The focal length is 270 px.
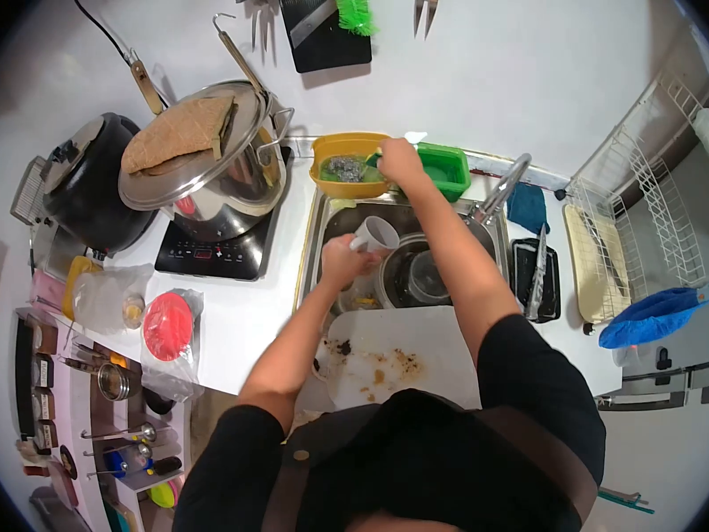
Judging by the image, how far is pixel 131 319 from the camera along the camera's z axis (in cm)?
47.6

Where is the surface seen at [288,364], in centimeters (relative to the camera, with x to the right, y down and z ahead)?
(-9.3, 13.6, 35.3)

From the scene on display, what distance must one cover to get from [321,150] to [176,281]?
46.8 cm

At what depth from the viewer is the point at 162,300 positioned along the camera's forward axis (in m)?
0.486

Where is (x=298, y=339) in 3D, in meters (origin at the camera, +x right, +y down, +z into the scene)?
(-0.080, 0.105, 0.376)

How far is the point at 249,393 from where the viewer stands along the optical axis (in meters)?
0.316

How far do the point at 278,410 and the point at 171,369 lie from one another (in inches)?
12.33

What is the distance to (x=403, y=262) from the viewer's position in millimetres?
711

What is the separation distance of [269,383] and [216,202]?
37.7 centimetres

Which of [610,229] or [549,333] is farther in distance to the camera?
[610,229]

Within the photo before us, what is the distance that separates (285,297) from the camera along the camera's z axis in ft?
1.751

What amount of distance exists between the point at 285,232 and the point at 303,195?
107mm

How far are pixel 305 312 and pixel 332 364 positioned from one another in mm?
139

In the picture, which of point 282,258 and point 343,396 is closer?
point 343,396

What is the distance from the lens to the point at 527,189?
616mm

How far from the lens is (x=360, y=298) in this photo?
719 mm

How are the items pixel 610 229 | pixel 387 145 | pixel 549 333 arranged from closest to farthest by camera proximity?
pixel 387 145, pixel 549 333, pixel 610 229

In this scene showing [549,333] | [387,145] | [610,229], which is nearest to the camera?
[387,145]

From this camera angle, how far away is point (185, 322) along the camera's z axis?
47.0 centimetres

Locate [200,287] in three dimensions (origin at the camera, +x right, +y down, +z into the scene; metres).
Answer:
(-0.344, 0.048, 0.538)

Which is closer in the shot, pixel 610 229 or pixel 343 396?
pixel 343 396

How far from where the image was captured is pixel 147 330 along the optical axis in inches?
17.93

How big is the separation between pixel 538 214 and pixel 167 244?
922 mm
